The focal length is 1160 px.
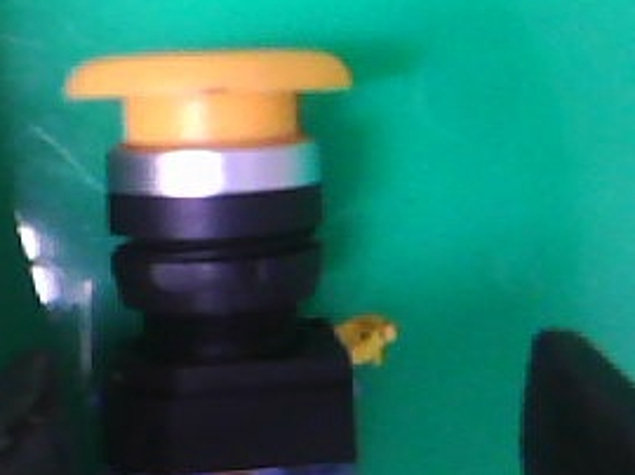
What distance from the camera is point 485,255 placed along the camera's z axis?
17.6 centimetres

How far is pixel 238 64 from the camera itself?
138mm

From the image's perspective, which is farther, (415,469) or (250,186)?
(415,469)

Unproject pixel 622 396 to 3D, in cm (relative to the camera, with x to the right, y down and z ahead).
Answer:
(2.6, 1.3, 10.1)

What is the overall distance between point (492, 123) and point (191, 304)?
0.209 feet

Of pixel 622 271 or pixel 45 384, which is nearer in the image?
pixel 45 384

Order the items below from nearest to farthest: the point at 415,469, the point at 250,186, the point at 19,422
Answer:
the point at 19,422 < the point at 250,186 < the point at 415,469

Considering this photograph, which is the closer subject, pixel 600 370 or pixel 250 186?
pixel 600 370

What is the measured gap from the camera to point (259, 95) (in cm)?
14.0

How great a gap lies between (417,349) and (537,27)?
53 millimetres

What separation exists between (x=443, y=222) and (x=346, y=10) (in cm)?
3.5

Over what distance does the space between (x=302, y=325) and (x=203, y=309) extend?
18 millimetres

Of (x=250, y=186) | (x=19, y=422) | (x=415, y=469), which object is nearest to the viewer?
(x=19, y=422)

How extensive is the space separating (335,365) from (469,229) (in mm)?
45

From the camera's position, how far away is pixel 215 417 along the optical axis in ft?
0.450

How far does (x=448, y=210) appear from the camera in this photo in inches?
6.90

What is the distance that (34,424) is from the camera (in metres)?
0.100

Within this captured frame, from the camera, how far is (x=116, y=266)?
0.143 m

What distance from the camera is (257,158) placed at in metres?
0.137

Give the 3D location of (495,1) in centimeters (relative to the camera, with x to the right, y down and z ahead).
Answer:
(2.8, -3.7, 17.8)

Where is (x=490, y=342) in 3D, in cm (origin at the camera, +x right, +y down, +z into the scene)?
(2.6, 1.5, 17.5)

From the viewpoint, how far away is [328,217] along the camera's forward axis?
17.0 centimetres
